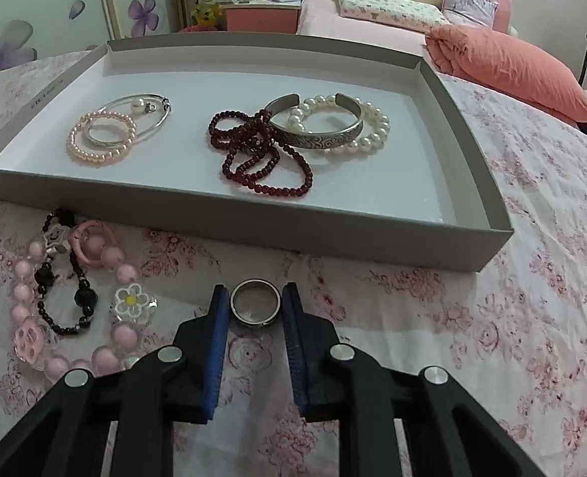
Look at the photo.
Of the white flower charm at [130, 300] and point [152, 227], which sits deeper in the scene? It would be point [152, 227].
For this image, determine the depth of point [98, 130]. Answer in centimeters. Around 19.0 centimeters.
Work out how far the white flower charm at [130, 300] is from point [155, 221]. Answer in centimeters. 4.1 centimeters or so.
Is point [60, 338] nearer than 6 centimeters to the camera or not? no
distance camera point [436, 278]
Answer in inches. Roughly 5.6 inches from the viewpoint.
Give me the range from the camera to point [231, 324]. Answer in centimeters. I'd say 12.3 centimeters.
